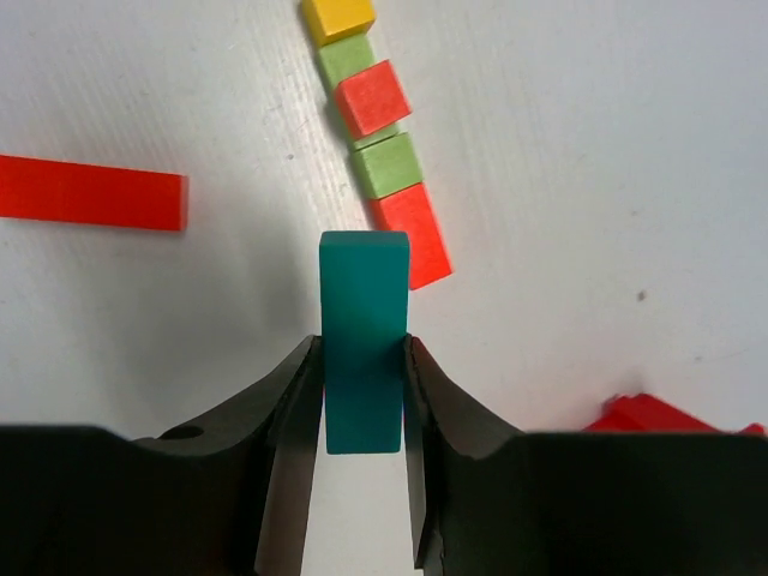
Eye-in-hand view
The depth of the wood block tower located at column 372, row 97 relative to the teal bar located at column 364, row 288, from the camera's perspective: farther.
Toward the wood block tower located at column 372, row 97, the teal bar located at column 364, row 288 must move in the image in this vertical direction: up.
